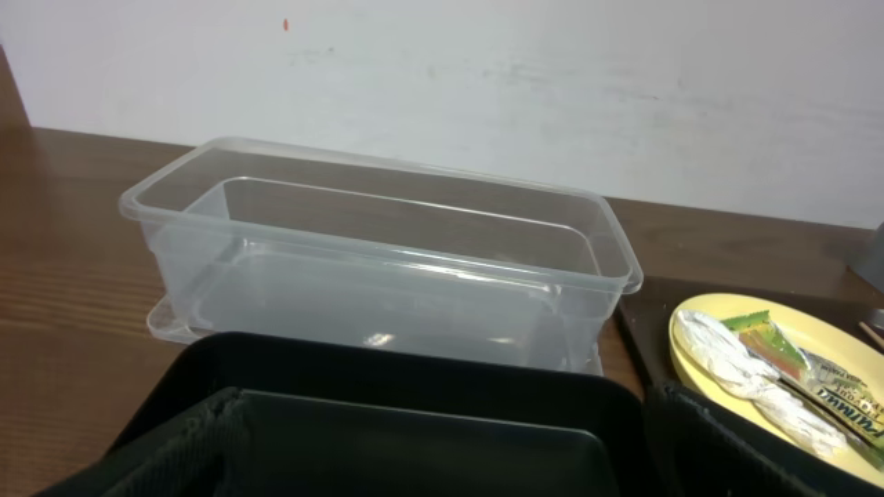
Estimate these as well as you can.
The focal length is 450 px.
Measure the gap from the fingertips to the plate near column 811, row 333. Reply in plain English.
=> The gap is 42.4 cm.
